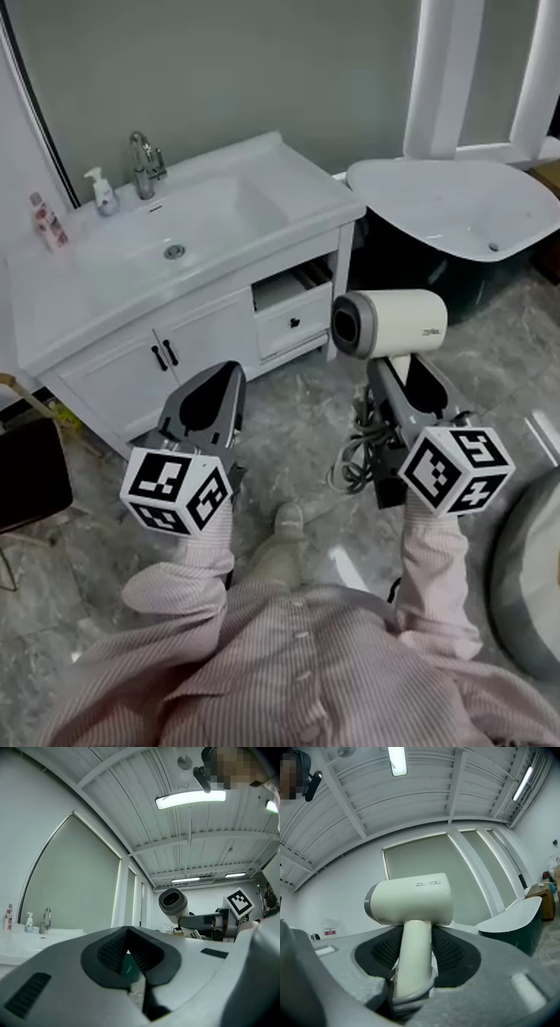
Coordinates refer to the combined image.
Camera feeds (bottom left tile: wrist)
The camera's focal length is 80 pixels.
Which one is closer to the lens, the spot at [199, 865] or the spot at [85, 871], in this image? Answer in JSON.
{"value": "spot at [85, 871]"}
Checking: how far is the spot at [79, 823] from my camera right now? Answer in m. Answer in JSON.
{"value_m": 1.00}
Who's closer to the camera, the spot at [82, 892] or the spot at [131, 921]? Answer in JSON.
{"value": "spot at [82, 892]"}
